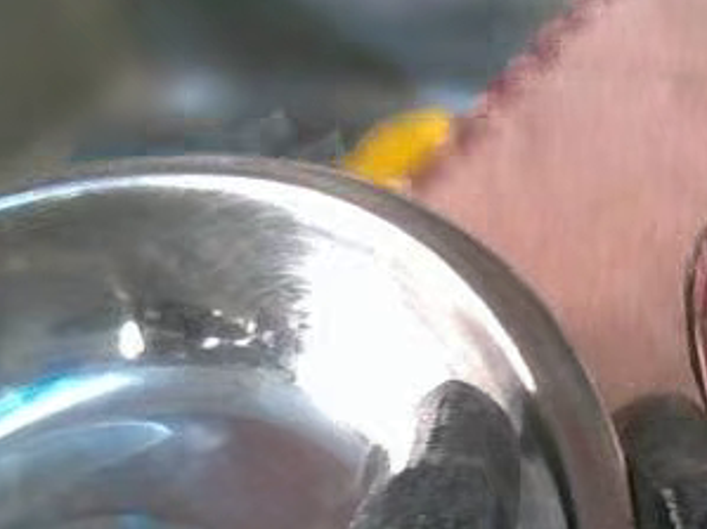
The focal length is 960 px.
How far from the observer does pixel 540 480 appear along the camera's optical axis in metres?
0.094

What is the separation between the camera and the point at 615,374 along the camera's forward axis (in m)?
0.151

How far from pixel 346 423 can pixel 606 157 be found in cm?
9.1

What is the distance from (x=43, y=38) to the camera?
0.587 meters

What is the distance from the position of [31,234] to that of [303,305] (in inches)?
1.78

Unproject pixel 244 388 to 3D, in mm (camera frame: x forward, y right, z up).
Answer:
(164, -18, -21)

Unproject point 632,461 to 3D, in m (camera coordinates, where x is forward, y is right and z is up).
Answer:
(0.087, 0.026, -0.019)

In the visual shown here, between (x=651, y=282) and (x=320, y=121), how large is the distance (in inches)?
16.35

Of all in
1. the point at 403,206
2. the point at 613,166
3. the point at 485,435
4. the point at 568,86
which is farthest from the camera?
the point at 568,86

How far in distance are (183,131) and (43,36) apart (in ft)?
0.293

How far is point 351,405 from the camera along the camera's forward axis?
153 millimetres

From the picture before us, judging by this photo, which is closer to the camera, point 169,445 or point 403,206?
point 403,206

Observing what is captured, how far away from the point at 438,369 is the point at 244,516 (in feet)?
0.140

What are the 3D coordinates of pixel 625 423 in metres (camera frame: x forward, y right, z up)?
(0.099, 0.029, -0.017)

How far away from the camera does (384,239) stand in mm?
138

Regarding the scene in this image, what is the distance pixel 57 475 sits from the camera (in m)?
0.165

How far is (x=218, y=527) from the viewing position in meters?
0.151

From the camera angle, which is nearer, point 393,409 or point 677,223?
point 393,409

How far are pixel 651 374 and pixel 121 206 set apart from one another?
0.088 m

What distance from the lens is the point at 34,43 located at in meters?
0.583

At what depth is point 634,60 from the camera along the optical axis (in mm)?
236

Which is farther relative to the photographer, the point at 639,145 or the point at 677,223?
the point at 639,145

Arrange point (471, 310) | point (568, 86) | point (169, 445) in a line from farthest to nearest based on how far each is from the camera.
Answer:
point (568, 86), point (169, 445), point (471, 310)
